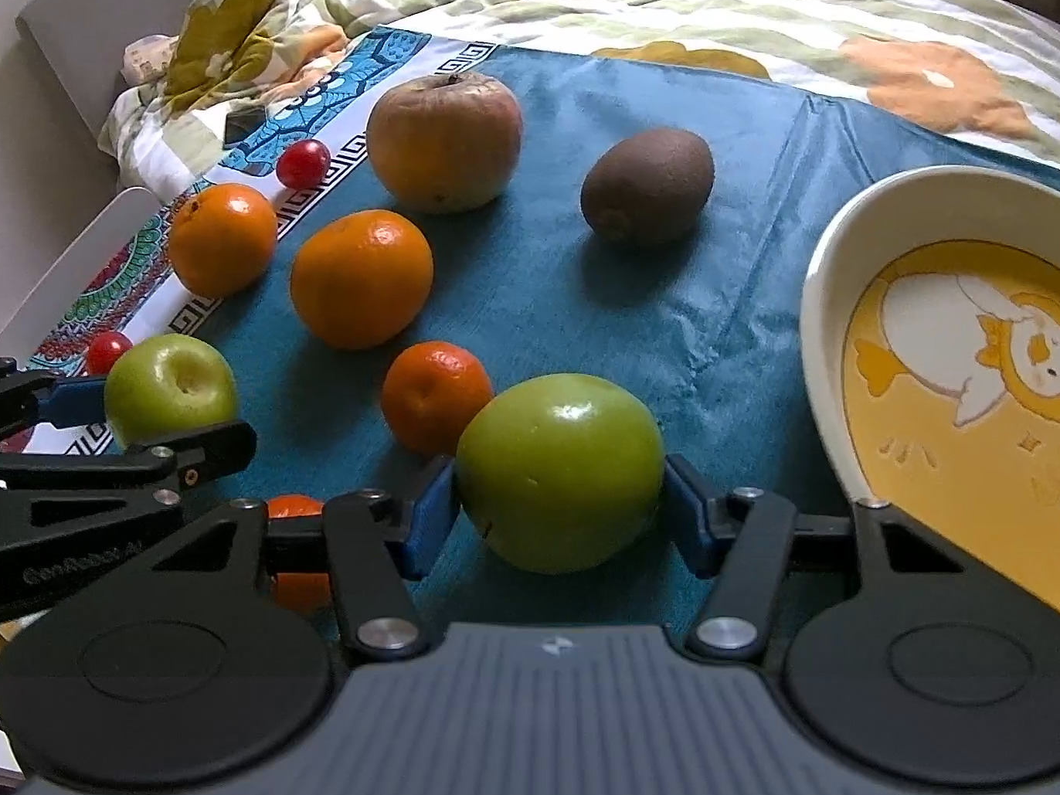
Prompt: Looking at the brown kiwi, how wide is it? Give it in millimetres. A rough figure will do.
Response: approximately 50 millimeters

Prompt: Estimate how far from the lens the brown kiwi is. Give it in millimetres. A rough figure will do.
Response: approximately 213 millimeters

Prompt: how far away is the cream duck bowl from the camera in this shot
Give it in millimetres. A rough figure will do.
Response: approximately 174 millimeters

